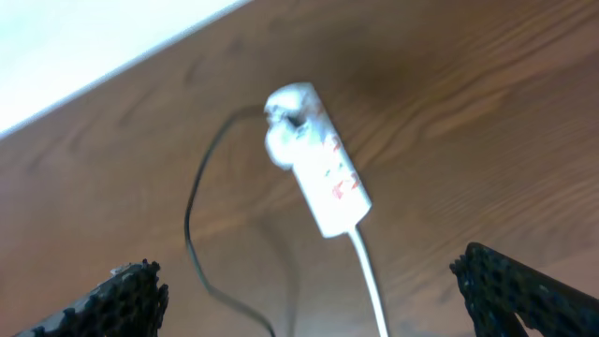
The nearer to the camera, of point x=30, y=24 and point x=567, y=212, is point x=567, y=212.
distance from point x=536, y=268 to point x=30, y=24 is roughly 0.715 meters
The vector from point x=567, y=212 to point x=436, y=210 has a length of 0.136 meters.
